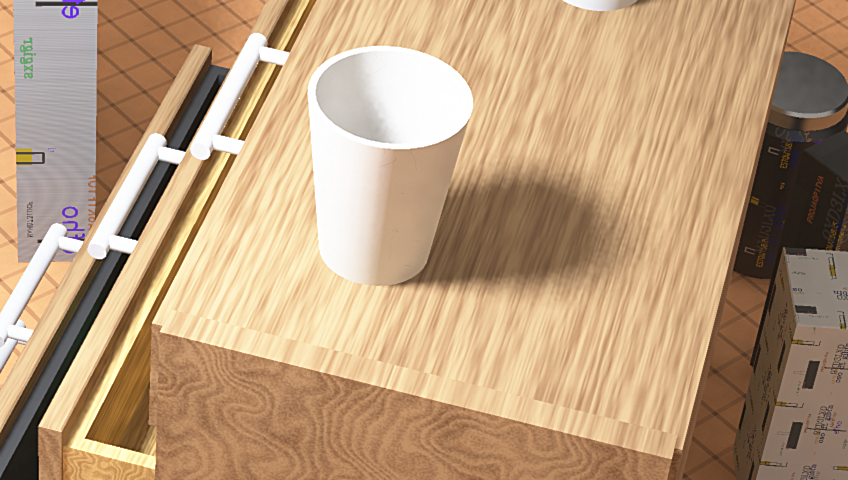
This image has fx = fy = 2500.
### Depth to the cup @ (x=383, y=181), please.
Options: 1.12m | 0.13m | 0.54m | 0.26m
1.12m

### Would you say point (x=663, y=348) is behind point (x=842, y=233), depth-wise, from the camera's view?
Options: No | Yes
No

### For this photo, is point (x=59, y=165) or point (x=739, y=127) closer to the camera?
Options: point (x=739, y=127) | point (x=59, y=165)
point (x=739, y=127)

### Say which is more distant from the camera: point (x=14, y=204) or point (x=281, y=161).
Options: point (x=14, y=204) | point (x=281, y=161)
point (x=14, y=204)

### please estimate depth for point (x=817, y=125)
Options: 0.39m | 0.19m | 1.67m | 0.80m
1.67m

